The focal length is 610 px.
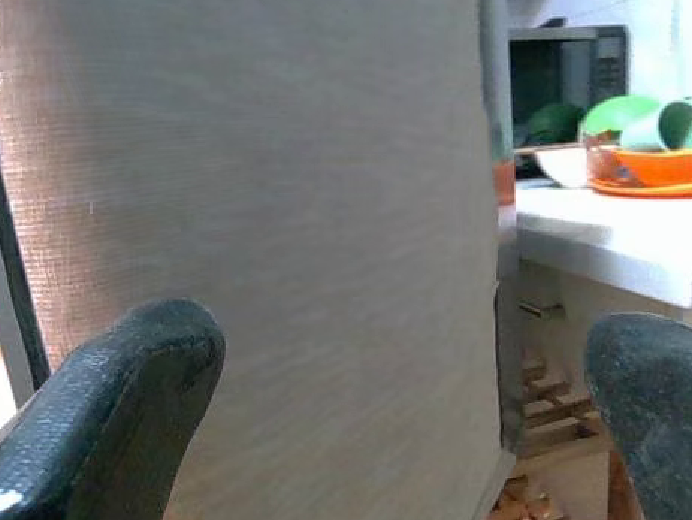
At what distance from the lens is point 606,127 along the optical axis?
3.121 ft

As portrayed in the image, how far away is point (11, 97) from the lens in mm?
166

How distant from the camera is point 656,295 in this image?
1.702 feet

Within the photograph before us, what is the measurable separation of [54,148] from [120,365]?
12.0cm

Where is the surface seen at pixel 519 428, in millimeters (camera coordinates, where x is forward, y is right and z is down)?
(573, 165, 160)

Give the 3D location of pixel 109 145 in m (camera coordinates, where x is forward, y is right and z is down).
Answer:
(0.175, -0.067, -0.033)

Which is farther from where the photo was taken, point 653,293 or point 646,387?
point 653,293

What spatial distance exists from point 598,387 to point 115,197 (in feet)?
0.46

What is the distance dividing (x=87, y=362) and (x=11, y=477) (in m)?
0.02

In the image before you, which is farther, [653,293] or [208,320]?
[653,293]

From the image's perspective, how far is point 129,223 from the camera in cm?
17.9

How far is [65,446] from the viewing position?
2.38 inches

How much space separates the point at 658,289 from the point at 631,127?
0.44 meters

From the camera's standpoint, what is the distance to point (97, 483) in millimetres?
63

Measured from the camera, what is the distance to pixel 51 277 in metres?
0.17

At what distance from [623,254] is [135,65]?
49.8cm

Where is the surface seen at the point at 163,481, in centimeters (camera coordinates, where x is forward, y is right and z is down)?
(8.2, -2.5, 3.0)

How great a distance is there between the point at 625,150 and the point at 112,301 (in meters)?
0.86

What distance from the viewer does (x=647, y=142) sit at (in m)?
0.84

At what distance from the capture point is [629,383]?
0.282 ft

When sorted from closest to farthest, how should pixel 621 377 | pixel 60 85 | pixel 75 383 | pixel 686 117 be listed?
pixel 75 383, pixel 621 377, pixel 60 85, pixel 686 117

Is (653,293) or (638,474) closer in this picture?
(638,474)

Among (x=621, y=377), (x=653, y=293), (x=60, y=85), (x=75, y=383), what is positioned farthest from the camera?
(x=653, y=293)
